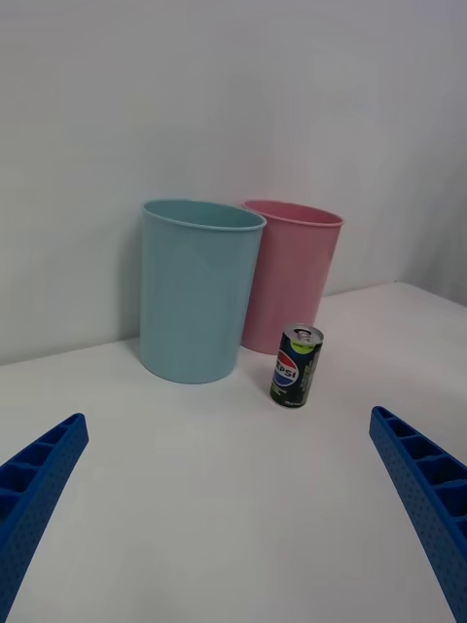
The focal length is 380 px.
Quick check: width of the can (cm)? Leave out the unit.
4.8
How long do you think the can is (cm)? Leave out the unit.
11.0
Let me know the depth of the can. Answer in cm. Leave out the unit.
47.0
